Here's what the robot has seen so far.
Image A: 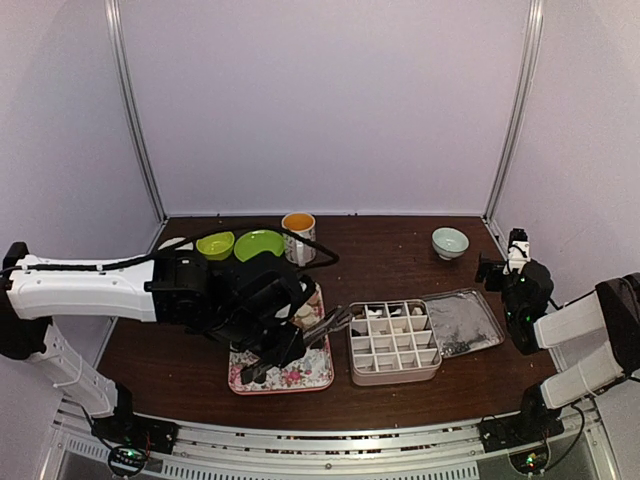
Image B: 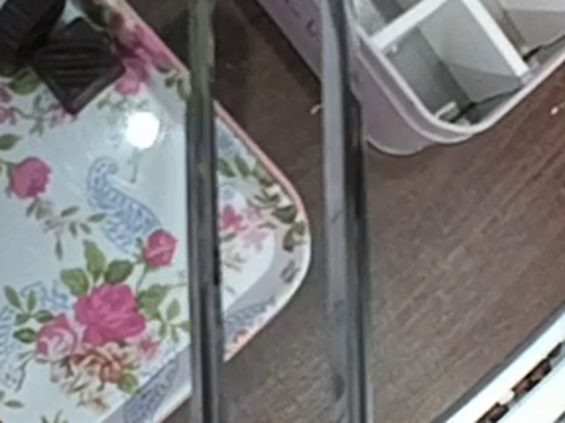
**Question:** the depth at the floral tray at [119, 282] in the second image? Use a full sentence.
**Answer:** Judging by eye, the floral tray at [119, 282] in the second image is 23.5 cm from the camera.

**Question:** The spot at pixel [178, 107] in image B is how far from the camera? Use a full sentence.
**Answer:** The camera is separated from the spot at pixel [178, 107] in image B by 23.5 cm.

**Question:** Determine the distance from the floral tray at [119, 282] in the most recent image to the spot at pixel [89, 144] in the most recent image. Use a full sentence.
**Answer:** The floral tray at [119, 282] in the most recent image and the spot at pixel [89, 144] in the most recent image sit about 5.1 cm from each other.

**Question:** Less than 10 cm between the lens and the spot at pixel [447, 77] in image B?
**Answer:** no

